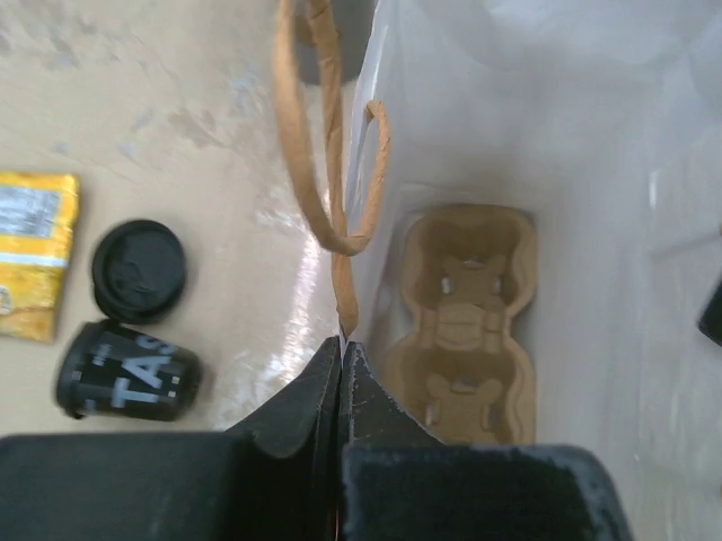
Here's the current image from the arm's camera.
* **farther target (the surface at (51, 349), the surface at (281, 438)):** The surface at (51, 349).
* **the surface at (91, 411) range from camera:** 0.37 m.
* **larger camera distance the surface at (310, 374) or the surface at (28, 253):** The surface at (28, 253).
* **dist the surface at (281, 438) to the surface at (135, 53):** 0.59 m.
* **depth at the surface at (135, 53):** 0.51 m.
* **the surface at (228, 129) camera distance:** 0.50 m.
